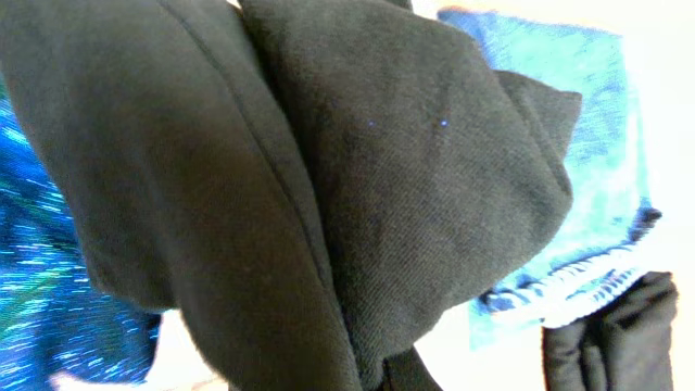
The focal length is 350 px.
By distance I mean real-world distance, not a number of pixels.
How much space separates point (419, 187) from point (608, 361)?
13.54 inches

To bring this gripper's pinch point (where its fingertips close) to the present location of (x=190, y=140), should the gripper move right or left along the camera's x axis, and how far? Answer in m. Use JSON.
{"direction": "left", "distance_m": 0.044}

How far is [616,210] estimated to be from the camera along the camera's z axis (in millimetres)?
318

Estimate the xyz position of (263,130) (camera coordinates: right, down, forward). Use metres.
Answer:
(-0.026, -0.019, 0.104)

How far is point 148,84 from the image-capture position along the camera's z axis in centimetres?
10.5

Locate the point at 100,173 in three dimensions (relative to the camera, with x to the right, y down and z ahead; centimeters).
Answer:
(-8.0, -0.8, 11.2)

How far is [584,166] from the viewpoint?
11.84 inches

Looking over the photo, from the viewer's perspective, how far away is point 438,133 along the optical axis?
10.6 centimetres

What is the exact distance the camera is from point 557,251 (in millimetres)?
287

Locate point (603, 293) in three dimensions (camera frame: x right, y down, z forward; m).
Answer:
(0.220, 0.084, 0.303)

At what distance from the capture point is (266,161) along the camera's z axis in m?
0.10

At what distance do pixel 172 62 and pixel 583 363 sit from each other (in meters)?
0.40

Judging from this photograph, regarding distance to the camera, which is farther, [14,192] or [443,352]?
[443,352]

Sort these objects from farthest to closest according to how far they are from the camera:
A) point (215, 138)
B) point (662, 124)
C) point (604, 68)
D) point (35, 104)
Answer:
point (662, 124) > point (604, 68) > point (35, 104) > point (215, 138)

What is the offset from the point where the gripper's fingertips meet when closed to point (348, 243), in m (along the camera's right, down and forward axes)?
(0.000, -0.021, 0.004)

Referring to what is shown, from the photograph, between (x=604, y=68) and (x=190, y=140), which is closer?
(x=190, y=140)

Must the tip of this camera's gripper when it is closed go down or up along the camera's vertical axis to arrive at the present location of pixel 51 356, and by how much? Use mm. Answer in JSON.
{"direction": "down", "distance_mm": 47}

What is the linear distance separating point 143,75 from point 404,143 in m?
0.08

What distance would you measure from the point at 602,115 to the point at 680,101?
174mm

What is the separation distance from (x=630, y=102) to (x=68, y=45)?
432 mm

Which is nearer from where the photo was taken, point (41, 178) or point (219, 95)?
point (219, 95)

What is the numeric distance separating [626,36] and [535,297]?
1.021 ft

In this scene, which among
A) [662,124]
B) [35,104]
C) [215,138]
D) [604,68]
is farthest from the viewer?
[662,124]

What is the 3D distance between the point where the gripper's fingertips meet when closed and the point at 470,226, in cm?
4.4

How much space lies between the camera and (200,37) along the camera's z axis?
113 mm

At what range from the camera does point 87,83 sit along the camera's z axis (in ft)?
0.37

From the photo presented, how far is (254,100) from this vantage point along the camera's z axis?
10.8 centimetres
